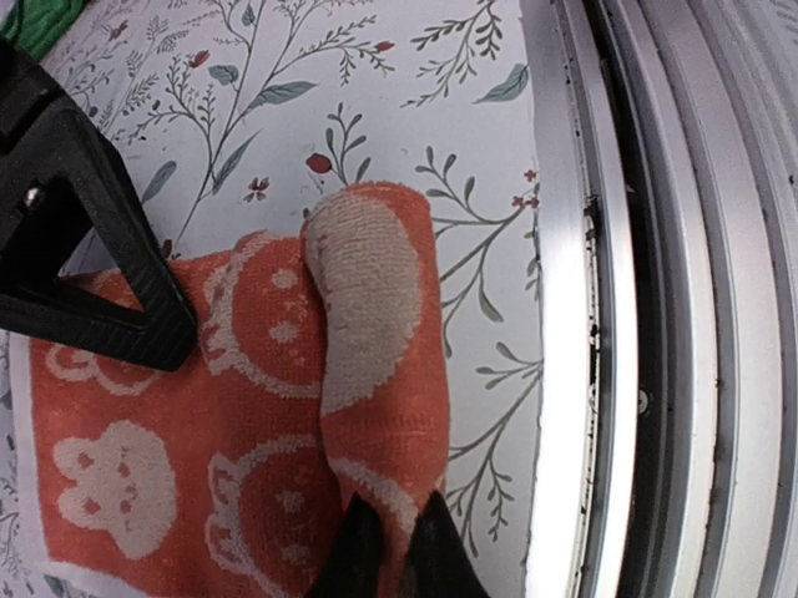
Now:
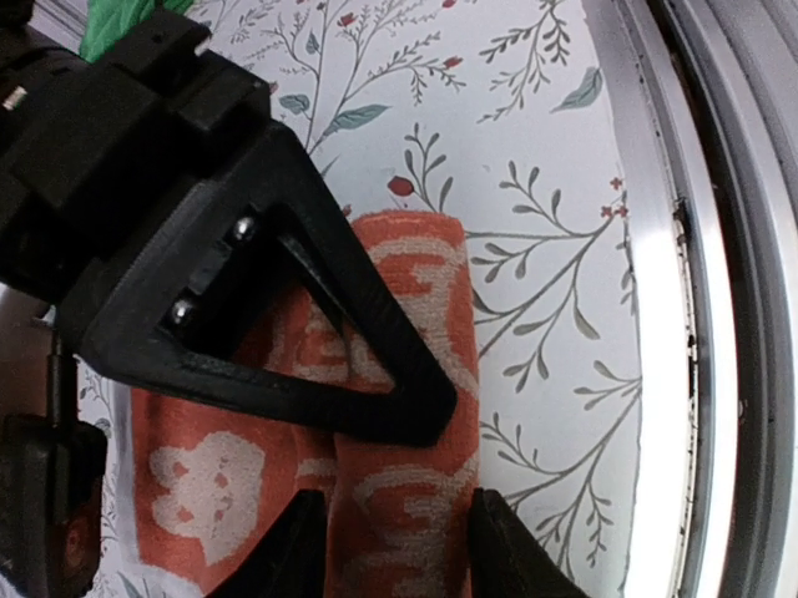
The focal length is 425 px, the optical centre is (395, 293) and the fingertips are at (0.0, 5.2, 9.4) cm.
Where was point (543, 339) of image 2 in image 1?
[447, 319]
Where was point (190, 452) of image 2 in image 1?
[94, 443]
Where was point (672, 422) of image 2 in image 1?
[573, 407]
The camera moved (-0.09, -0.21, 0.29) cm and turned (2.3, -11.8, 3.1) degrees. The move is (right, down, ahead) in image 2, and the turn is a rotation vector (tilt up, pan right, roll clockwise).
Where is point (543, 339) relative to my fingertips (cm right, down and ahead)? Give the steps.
In image 1: (447, 319)
Lens distortion: small
Without the rotation = (447, 319) rotated by (-2.3, 11.8, -3.1) degrees = (542, 332)
Shift in y = 332 − 339 = -7 px, too small to triangulate
Depth by eye ≈ 11.7 cm
Right of the camera = (x − centre x) × depth / focal length = (543 − 395) × 11.7 / 425 = 4.1 cm
Down from the camera = (y − centre y) × depth / focal length = (339 − 293) × 11.7 / 425 = 1.3 cm
Offset = (right, down, depth) − fingertips = (4.1, 1.3, 11.7) − (0.0, 5.2, 9.4) = (4.1, -3.9, 2.3) cm
Is that point where the fingertips would close? no
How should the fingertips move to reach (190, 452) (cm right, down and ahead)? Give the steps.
In image 1: (94, 443)
Lens distortion: too large to triangulate
Depth by eye ≈ 14.2 cm
Right of the camera ≈ -7.9 cm
Down from the camera ≈ 6.1 cm
Offset = (right, down, depth) − fingertips = (-7.9, 6.1, 14.2) − (0.0, 5.2, 9.4) = (-7.9, 0.9, 4.8) cm
Is that point where the fingertips would close? no
